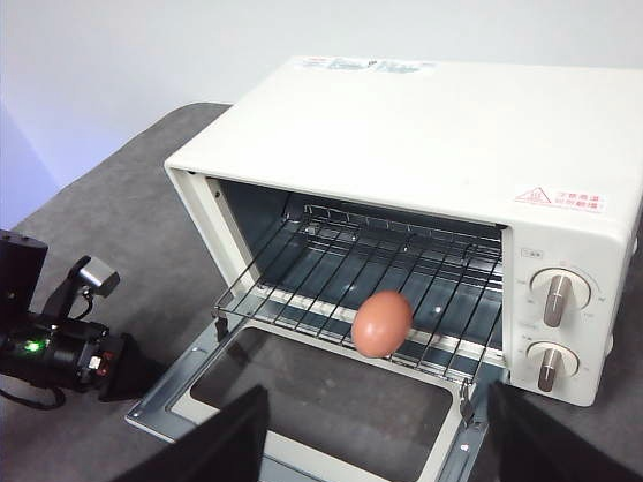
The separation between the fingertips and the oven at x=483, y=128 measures twelve inches.
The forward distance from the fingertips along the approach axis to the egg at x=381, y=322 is ten inches.
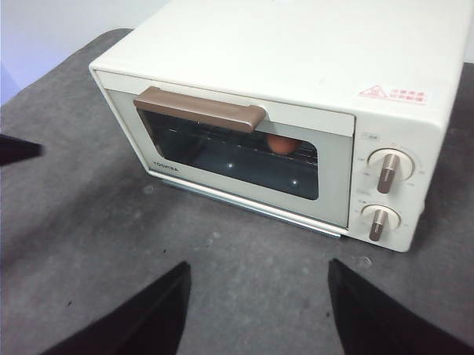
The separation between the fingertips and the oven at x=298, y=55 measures ten inches.
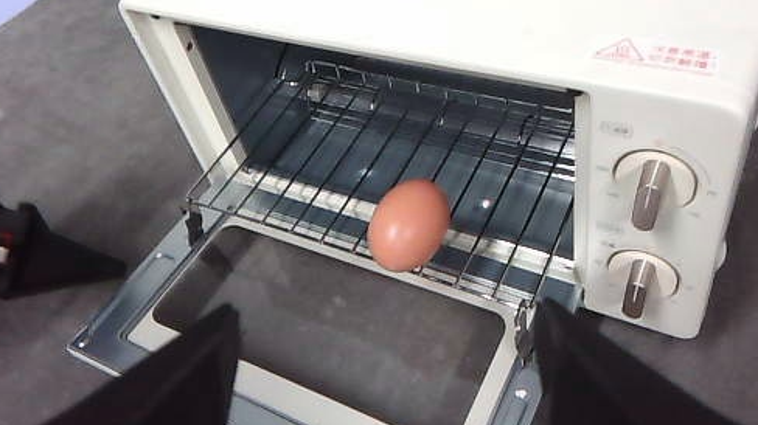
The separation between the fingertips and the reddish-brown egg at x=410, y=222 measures eleven inches.
